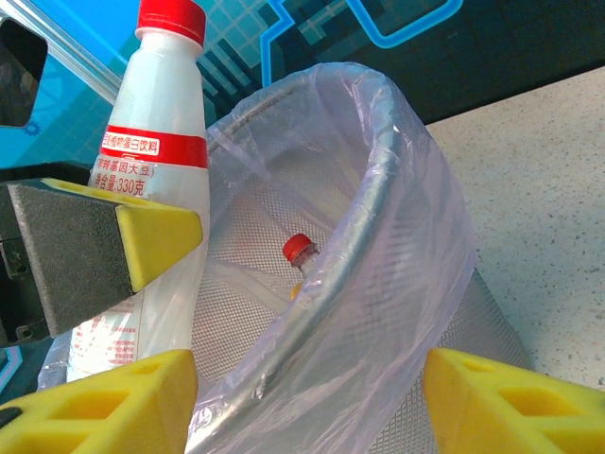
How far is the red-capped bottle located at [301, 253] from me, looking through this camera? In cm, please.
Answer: Around 35.3 cm.
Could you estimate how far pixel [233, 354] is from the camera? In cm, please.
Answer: Around 34.8 cm.
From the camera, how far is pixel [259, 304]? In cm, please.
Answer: Around 37.1 cm.
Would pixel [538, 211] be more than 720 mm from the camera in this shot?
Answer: No.
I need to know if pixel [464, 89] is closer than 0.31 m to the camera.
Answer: No.
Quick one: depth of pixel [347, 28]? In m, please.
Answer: Around 0.528 m.
